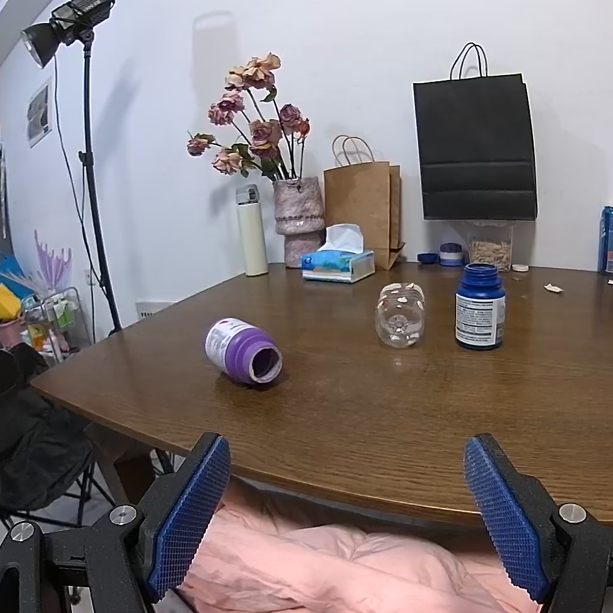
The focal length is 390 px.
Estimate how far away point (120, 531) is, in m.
0.07
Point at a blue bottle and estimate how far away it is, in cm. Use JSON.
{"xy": [479, 327], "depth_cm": 44.9}
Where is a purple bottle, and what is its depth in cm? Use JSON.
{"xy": [236, 347], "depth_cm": 39.9}
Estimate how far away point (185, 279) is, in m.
1.35
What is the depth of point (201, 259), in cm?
128.6
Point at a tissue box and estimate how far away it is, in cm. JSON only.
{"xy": [323, 265], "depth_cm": 83.3}
